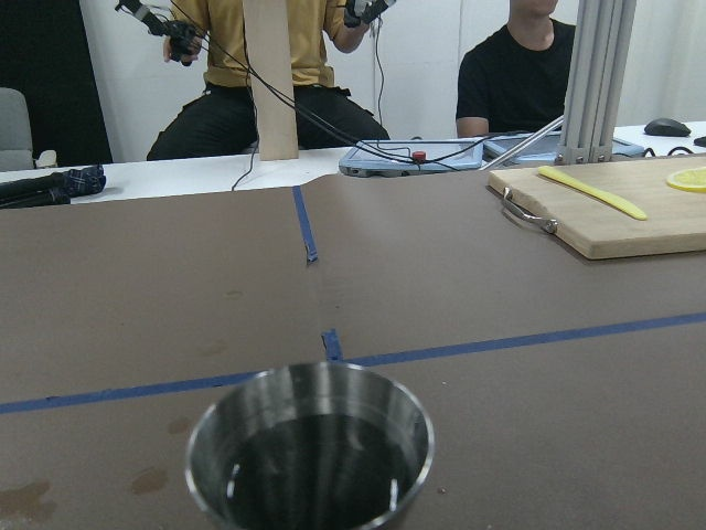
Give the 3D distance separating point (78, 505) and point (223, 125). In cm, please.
135.3 centimeters.
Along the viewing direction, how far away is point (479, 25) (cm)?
246.0 centimeters.
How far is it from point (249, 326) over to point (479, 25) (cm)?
251.2 centimeters.
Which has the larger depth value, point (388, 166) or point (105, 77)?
Point (105, 77).
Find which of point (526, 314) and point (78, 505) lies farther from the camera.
Point (526, 314).
